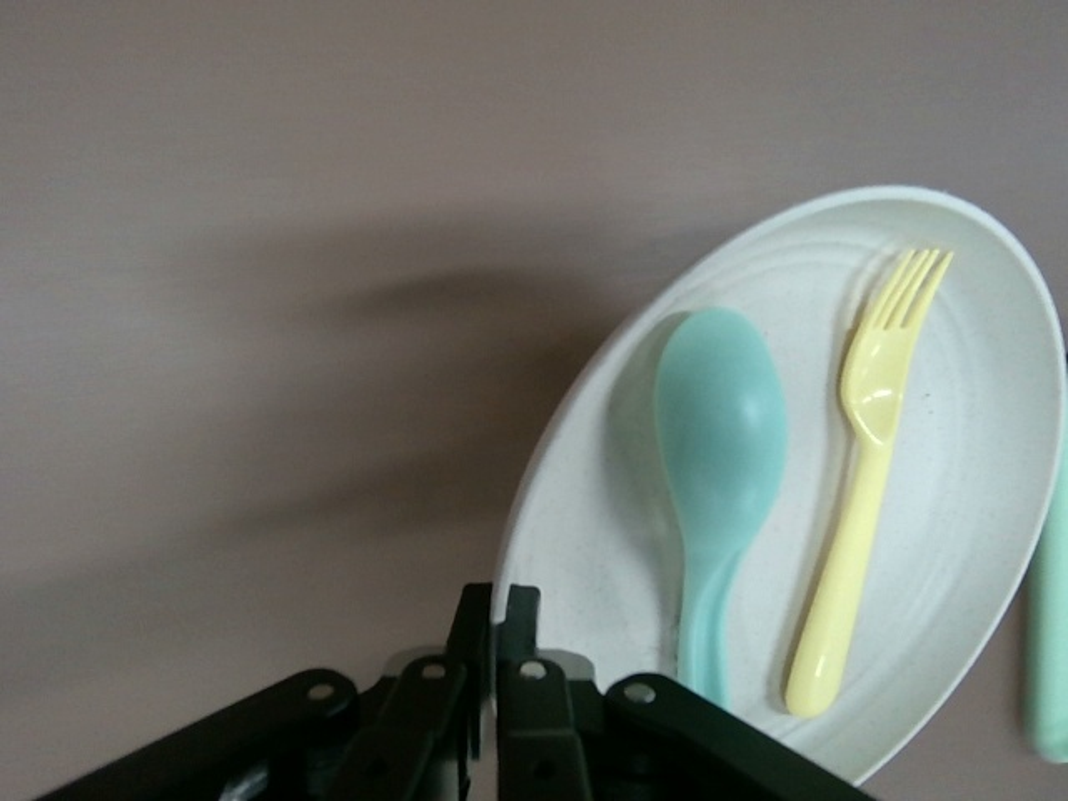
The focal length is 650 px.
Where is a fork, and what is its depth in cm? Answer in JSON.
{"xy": [860, 499], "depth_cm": 19.9}
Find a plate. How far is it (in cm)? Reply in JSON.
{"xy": [952, 551], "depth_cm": 22.0}
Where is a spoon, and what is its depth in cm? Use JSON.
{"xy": [721, 451], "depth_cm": 15.7}
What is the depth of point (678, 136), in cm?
25.1
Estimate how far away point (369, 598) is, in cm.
23.5
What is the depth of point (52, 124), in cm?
18.3
